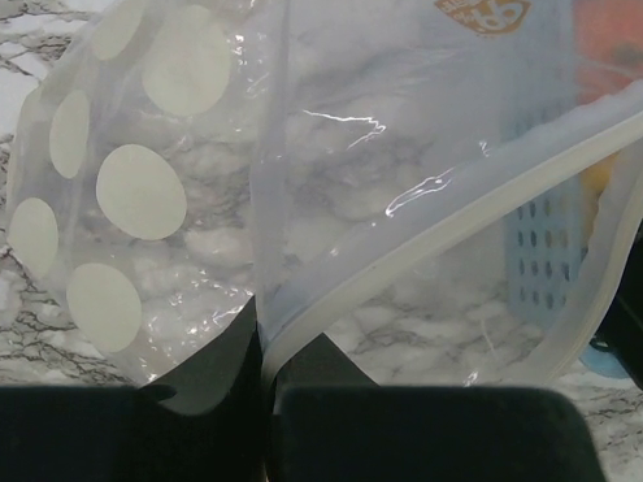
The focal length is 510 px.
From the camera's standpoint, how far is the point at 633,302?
0.204 metres

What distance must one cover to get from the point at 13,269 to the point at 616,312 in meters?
0.302

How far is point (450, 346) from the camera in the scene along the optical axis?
0.297m

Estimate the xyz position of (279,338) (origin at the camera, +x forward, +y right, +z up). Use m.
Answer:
(0.101, -0.008, -0.019)

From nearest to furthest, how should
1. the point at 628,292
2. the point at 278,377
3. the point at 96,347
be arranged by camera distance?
the point at 278,377 < the point at 628,292 < the point at 96,347

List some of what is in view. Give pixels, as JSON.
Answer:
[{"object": "bag", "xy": [402, 150]}]

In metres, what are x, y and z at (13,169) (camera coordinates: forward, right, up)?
(0.273, -0.171, 0.040)

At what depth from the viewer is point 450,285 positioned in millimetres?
297

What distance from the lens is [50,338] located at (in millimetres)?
278

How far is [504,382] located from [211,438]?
0.284m

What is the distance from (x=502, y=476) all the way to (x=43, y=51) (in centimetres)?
32.3

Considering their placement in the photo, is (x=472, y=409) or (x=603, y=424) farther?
(x=603, y=424)

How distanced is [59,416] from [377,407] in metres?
0.020

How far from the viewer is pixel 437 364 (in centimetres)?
29.6

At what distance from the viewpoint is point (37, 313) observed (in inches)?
10.93

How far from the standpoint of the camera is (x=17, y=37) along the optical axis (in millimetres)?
277

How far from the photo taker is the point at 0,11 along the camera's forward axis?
27.6 centimetres

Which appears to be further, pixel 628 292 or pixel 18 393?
pixel 628 292
